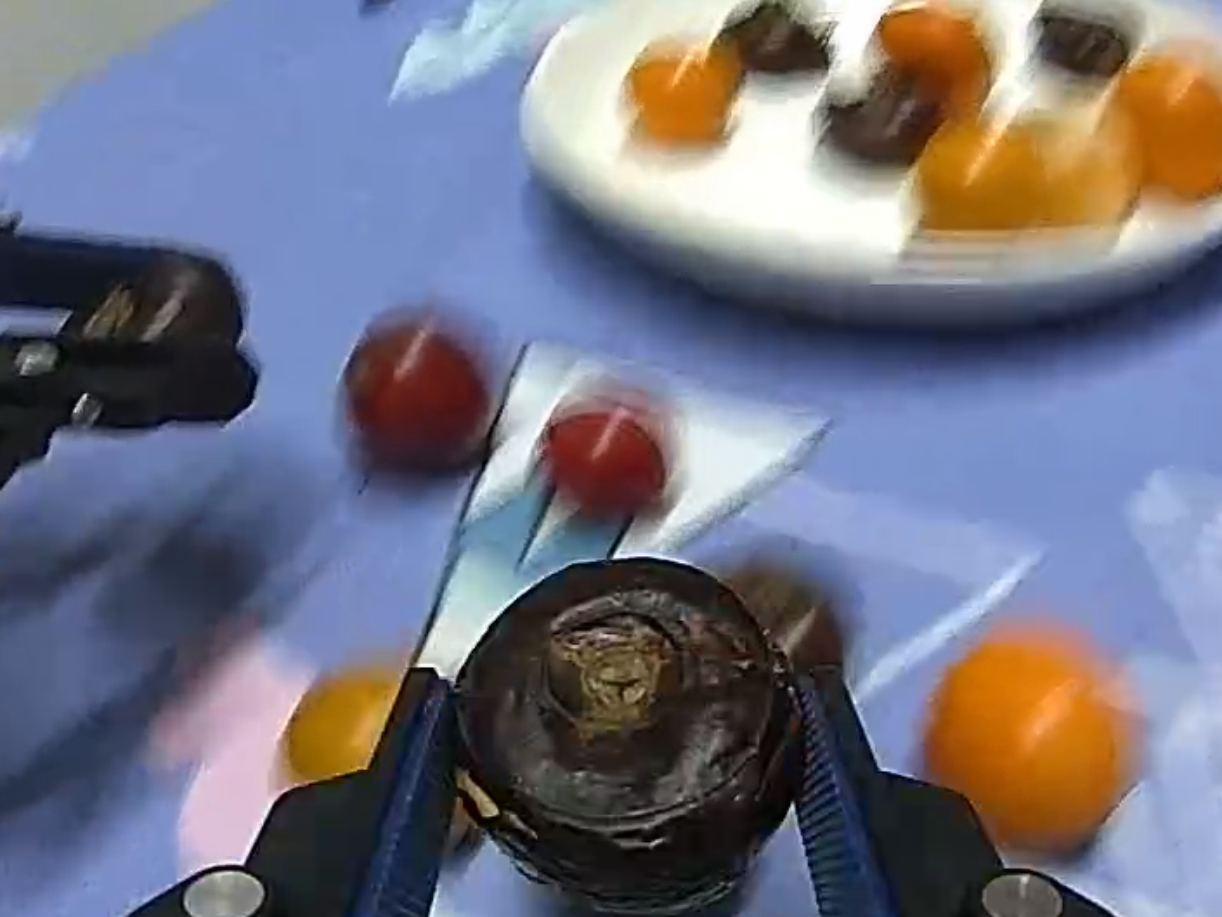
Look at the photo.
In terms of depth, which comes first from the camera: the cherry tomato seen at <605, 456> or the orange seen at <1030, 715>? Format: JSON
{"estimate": "orange"}
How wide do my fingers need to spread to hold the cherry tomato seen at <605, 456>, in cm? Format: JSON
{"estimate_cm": 2.7}
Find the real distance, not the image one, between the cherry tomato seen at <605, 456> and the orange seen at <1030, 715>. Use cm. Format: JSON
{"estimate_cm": 10.9}
